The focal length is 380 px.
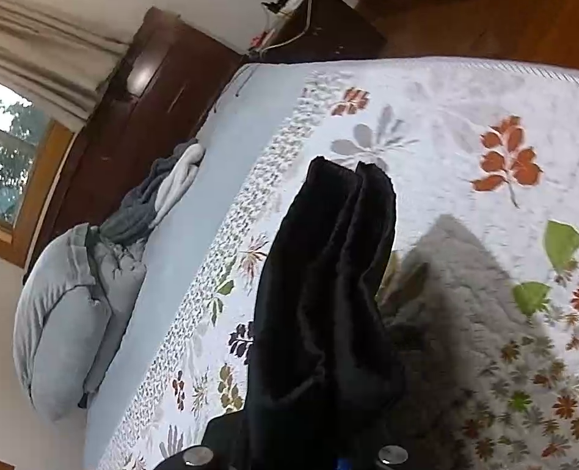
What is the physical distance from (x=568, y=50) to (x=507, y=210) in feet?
3.237

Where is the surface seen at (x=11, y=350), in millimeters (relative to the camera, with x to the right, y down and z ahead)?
(-1940, 719, 1980)

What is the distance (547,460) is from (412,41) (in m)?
1.767

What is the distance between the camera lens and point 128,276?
1.349 meters

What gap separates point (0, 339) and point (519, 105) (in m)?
2.919

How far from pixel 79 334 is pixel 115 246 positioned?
18.63 inches

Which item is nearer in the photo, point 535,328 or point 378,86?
point 535,328

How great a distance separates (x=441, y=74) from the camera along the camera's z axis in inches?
14.67

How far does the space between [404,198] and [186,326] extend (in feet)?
1.925

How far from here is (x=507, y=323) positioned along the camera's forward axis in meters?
0.193

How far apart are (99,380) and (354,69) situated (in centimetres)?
146.7

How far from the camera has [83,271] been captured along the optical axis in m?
1.270

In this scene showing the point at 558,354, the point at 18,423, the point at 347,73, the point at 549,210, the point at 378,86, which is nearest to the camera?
the point at 558,354

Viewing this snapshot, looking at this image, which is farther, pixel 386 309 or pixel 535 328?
pixel 386 309

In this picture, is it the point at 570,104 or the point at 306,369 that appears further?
the point at 570,104

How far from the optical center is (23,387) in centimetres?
128.2

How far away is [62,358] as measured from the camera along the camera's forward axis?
123.1 cm

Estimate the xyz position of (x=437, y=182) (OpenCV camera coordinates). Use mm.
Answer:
(128, -49, 308)

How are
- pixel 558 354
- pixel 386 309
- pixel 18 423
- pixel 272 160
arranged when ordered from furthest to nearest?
pixel 18 423 > pixel 272 160 > pixel 386 309 > pixel 558 354

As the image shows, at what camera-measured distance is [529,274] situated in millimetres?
195

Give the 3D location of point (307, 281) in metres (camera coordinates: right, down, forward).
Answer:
(0.005, 0.012, 0.100)

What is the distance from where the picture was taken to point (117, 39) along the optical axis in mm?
1616

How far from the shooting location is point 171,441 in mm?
605
